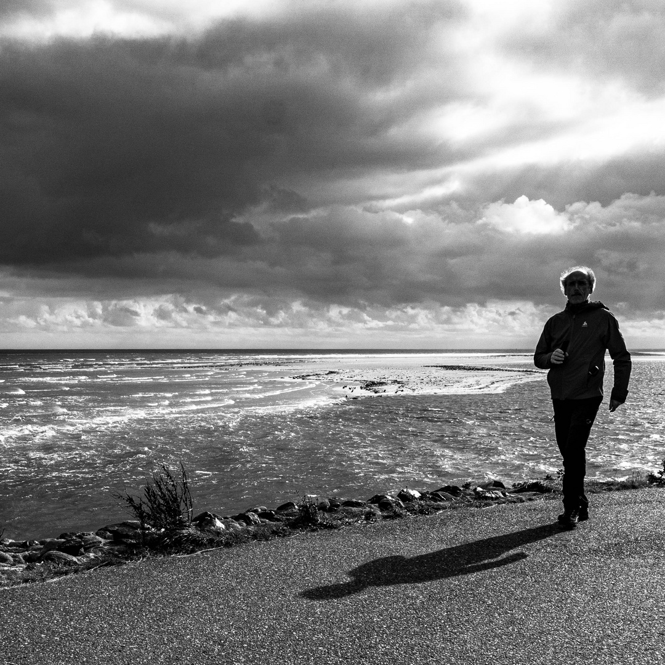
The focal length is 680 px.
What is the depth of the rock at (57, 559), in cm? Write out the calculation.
Edge pixels: (40, 557), (78, 562)
True span: about 35.5 cm
Span in the image = sqrt((78 - 40)^2 + (562 - 557)^2) = 38 px
Distance from the camera = focal length * true span / span in the image = 680 * 35.5 / 38 = 635.3 cm
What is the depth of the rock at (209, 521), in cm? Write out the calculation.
Edge pixels: (193, 520), (225, 528)
True span: about 35.9 cm
Span in the image = sqrt((225 - 193)^2 + (528 - 520)^2) = 33 px
Distance from the camera = focal length * true span / span in the image = 680 * 35.9 / 33 = 739.8 cm
